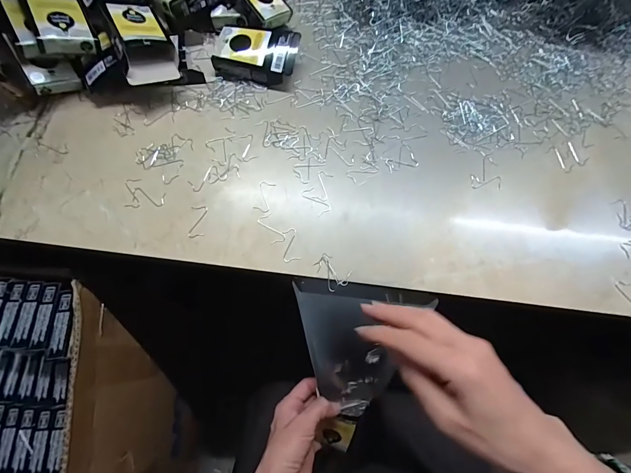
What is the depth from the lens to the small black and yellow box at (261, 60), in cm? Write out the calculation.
Edge pixels: (210, 56), (296, 56)
Real span parallel to the image plane ≈ 10.4 cm
Apparent span = 296 − 210 = 86 px
Focal length ≈ 320 px
Distance = focal length × real span ÷ apparent span = 320 × 10.4 ÷ 86 = 38.7 cm
